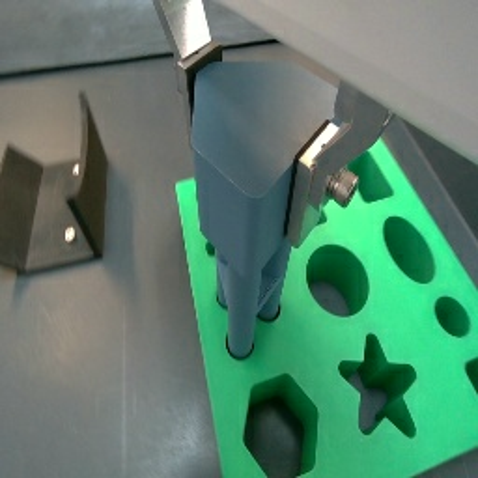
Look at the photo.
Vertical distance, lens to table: 26.4 centimetres
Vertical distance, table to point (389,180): 4.9 centimetres
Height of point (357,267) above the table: 4.2 centimetres
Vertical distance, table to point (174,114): 0.0 centimetres
